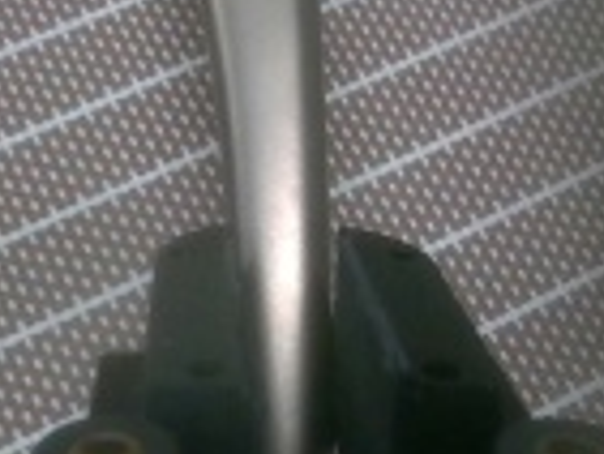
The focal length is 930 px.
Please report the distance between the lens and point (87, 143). 12.3 centimetres
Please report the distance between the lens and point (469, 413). 7.4 centimetres
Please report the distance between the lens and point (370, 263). 9.1 centimetres
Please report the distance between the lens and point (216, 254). 9.3 centimetres
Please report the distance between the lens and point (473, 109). 13.2 centimetres
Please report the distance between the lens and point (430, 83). 13.2 centimetres
